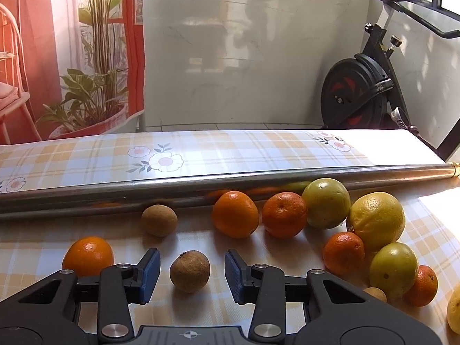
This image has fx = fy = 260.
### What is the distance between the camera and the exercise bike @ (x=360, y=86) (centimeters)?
94.4 cm.

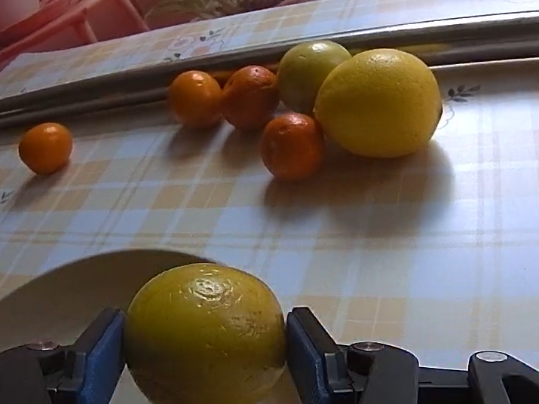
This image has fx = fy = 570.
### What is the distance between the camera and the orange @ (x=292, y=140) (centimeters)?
28.2 cm.

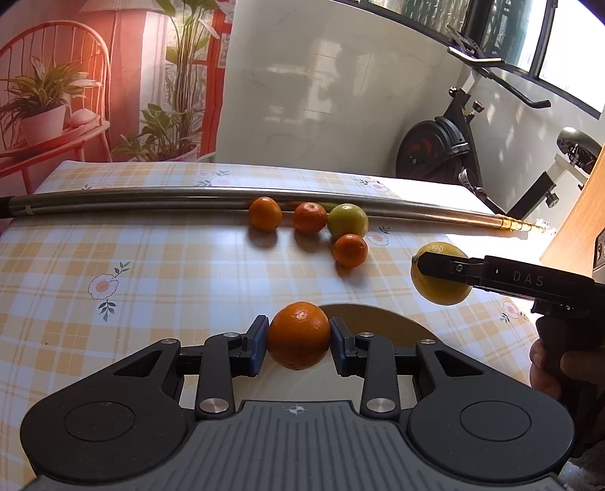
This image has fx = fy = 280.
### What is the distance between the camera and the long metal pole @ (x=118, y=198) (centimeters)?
28.6 cm.

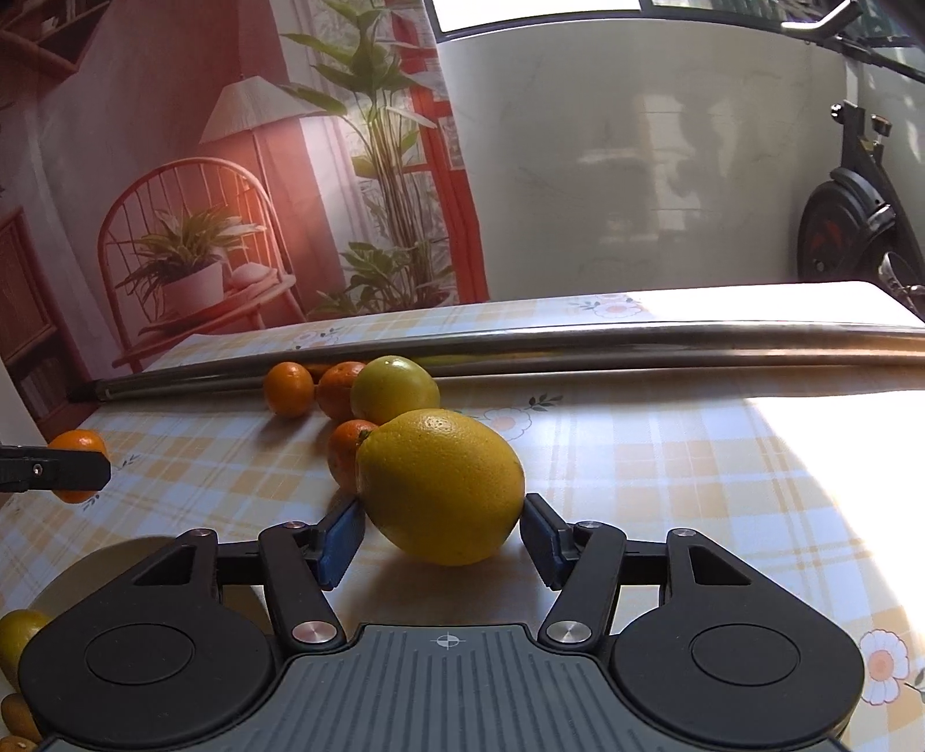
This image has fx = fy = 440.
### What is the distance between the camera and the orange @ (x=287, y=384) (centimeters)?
27.7 cm.

